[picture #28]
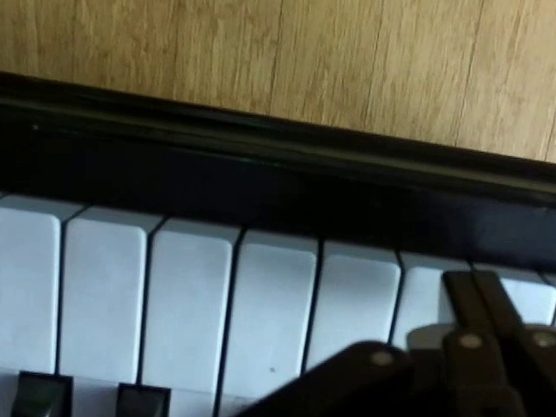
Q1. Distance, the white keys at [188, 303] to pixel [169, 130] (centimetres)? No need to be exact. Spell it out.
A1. five centimetres

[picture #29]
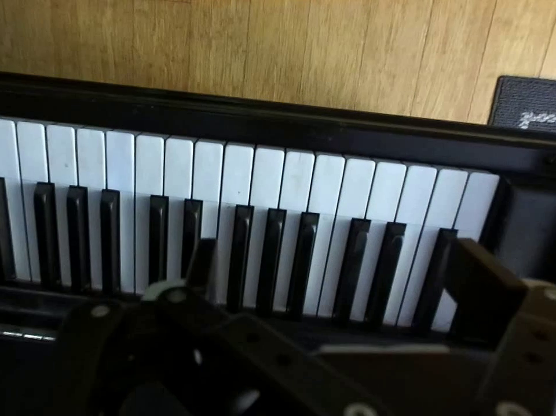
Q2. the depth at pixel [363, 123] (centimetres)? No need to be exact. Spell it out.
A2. thirty-five centimetres

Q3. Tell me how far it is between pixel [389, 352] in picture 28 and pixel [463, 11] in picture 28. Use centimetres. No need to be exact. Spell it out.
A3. eighty centimetres

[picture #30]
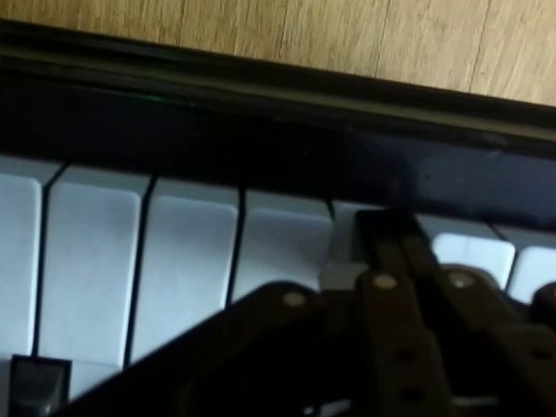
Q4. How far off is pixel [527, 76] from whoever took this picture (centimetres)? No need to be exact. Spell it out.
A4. eighty-seven centimetres

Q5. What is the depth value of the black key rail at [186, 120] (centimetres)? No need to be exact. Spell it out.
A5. sixteen centimetres

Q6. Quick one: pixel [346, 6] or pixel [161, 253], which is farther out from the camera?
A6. pixel [346, 6]

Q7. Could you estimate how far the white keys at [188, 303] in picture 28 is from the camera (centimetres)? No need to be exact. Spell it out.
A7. eighteen centimetres

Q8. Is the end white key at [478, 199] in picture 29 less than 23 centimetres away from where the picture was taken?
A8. no

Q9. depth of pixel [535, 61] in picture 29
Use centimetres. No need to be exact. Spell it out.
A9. ninety-eight centimetres

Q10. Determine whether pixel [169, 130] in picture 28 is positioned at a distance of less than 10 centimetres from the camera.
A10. no

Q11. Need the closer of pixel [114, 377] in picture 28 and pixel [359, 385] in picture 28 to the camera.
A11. pixel [359, 385] in picture 28

